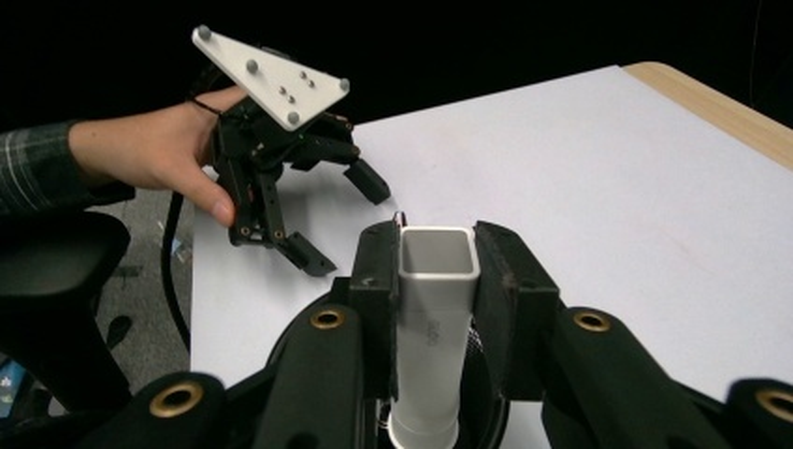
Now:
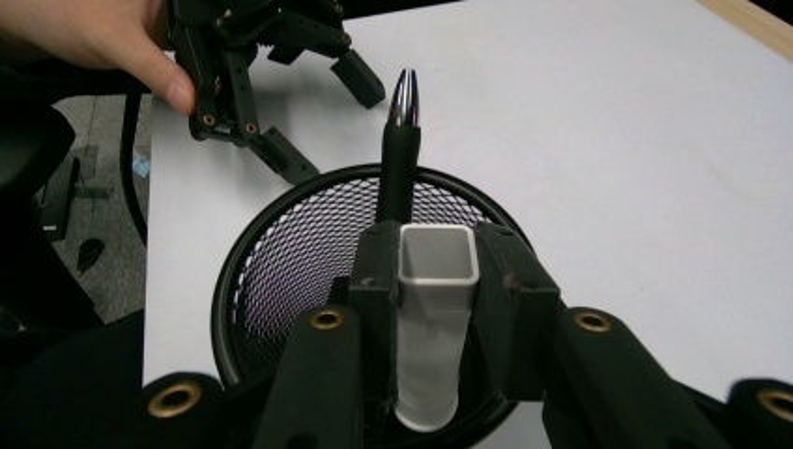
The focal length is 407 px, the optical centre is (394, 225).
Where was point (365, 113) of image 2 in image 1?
[374, 208]
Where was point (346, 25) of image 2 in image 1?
[355, 133]
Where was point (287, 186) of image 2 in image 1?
[308, 278]
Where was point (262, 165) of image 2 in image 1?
[287, 262]
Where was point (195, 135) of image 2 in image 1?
[233, 242]
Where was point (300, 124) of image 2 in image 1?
[318, 221]
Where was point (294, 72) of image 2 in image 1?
[312, 175]
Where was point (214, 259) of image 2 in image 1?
[247, 346]
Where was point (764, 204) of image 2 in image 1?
[727, 277]
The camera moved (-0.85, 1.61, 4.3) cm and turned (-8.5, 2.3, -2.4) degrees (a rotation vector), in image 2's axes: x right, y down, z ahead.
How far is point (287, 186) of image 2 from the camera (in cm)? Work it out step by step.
Match in image 1: (308, 278)
Lens distortion: small
Corrected for the turn = (308, 278) rotated by (8.5, -2.3, 2.4) degrees = (291, 214)
Shift in y = 214 - 186 = 28 px
Pixels from centre = 214 - 225 = -11 px
Depth = (focal length × move down - pixels from centre × move ahead) / shift = (407 × 1.61 - (-11) × 4.3) / 28 = (655.27 - (-47.3)) / 28 = 702.57 / 28 = 25.1 cm
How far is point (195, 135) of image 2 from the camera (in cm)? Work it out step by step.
Match in image 1: (233, 242)
Lens distortion: small
Corrected for the turn = (233, 242) rotated by (8.5, -2.3, 2.4) degrees = (213, 174)
Shift in y = 174 - 135 = 39 px
Pixels from centre = 174 - 225 = -51 px
Depth = (focal length × move down - pixels from centre × move ahead) / shift = (407 × 1.61 - (-51) × 4.3) / 39 = (655.27 - (-219.3)) / 39 = 874.57 / 39 = 22.4 cm
